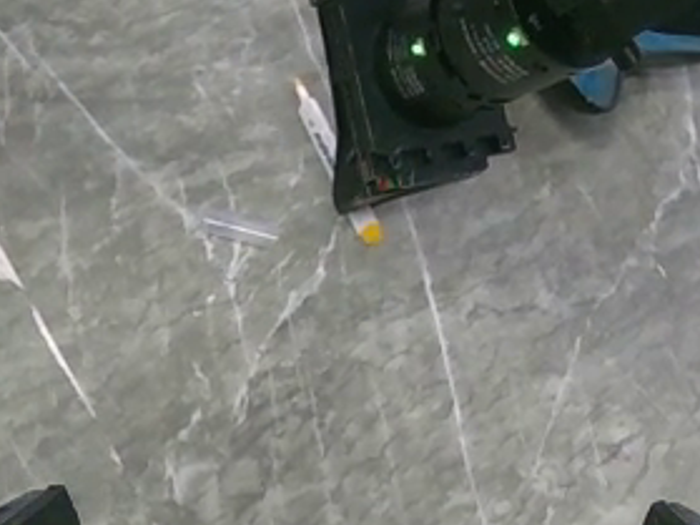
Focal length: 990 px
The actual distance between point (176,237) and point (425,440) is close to 0.161 m.
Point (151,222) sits 0.506 m from the camera.
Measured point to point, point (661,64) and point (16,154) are 0.417 m apart.
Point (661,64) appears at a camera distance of 0.672 m.
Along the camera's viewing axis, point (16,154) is 0.505 m out.
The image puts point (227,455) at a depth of 0.445 m.
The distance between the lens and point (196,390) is 0.460 m.
